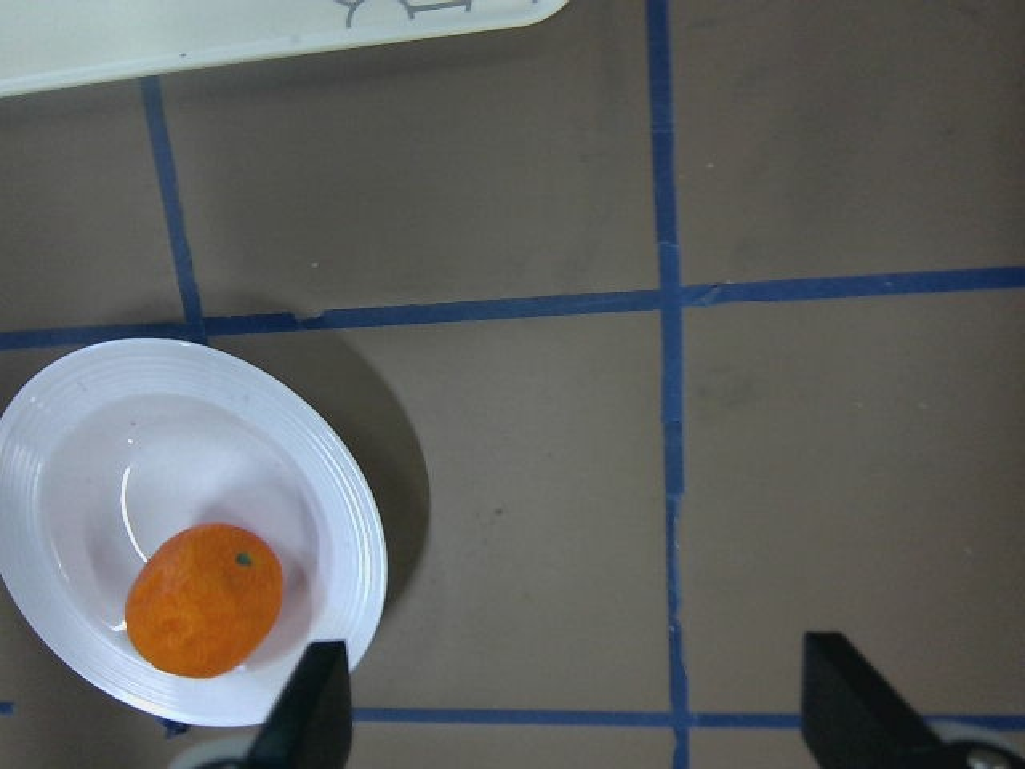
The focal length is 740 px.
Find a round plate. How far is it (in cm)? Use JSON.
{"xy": [136, 441], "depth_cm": 39.8}
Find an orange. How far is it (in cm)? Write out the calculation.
Pixel: (204, 599)
Edges: (156, 551), (253, 649)
Size in pixels = sqrt((253 - 156)**2 + (649 - 551)**2) = 138 px
Actual size ~ 7.0 cm
Depth = focal length * actual size / size in pixels = 740 * 7.0 / 138 = 37.5 cm
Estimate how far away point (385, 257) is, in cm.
36.6
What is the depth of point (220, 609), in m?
0.366
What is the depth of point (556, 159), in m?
0.344
